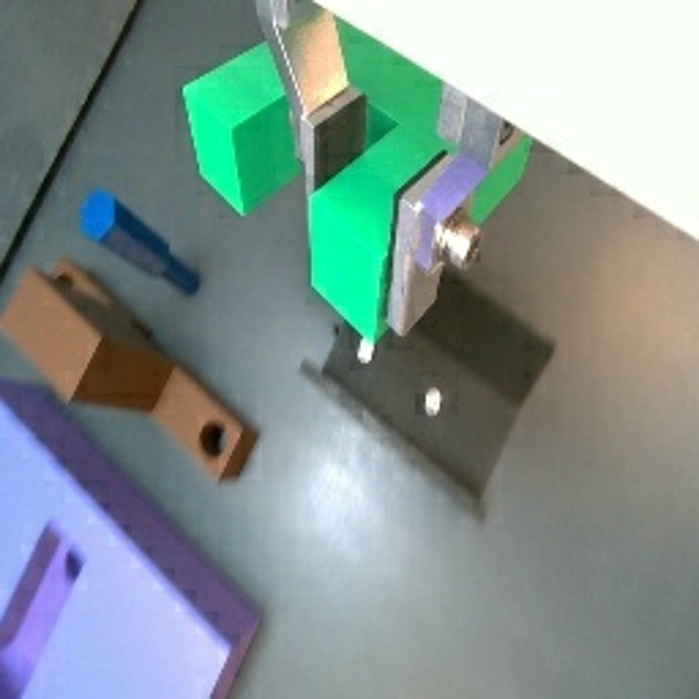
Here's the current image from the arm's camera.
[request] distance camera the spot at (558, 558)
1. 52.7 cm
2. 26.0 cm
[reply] 2
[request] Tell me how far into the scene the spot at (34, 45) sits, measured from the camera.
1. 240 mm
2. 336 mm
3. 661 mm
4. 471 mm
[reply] 2
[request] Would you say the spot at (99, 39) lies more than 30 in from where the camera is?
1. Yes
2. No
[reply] 2
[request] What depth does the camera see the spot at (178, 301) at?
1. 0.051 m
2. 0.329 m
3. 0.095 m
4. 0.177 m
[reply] 2
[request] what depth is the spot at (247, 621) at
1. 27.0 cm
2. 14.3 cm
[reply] 1
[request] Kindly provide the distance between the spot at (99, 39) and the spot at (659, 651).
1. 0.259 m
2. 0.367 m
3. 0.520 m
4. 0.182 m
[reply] 3
